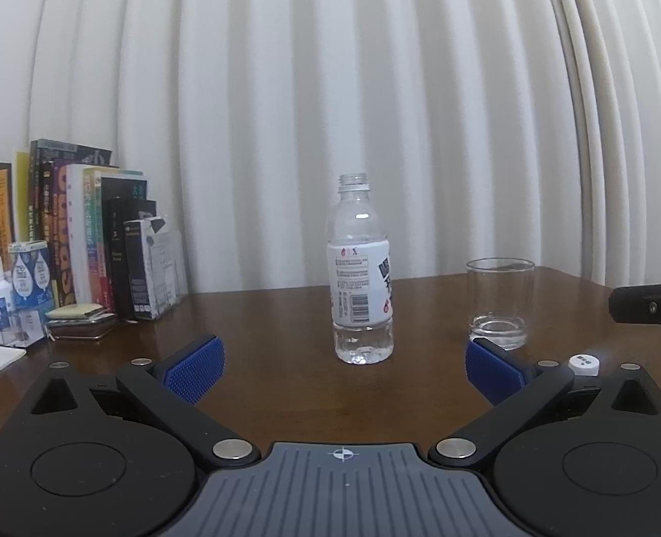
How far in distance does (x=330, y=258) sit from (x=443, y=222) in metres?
0.463

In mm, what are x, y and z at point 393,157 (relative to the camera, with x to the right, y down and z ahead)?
(122, -216, 706)

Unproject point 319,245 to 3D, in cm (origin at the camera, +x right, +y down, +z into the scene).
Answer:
(-2.2, -4.4, 72.9)

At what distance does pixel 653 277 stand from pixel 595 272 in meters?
0.259

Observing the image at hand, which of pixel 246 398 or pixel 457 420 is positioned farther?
pixel 246 398

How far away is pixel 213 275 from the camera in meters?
0.711

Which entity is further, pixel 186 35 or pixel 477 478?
pixel 186 35

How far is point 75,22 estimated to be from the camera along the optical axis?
60.3 centimetres

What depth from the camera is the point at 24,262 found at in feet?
1.327

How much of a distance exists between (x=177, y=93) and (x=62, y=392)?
73.1 cm

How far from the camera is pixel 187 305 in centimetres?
60.2

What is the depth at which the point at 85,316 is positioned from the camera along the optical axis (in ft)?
1.422

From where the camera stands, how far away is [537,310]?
1.475ft

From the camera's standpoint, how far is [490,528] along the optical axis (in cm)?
4.1

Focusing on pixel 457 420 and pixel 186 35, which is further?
pixel 186 35

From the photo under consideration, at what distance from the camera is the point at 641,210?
0.660 meters

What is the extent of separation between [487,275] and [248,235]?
1.614 feet

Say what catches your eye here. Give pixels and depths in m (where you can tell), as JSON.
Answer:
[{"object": "brown table", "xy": [268, 318], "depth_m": 0.524}, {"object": "clear plastic bottle", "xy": [362, 272]}]
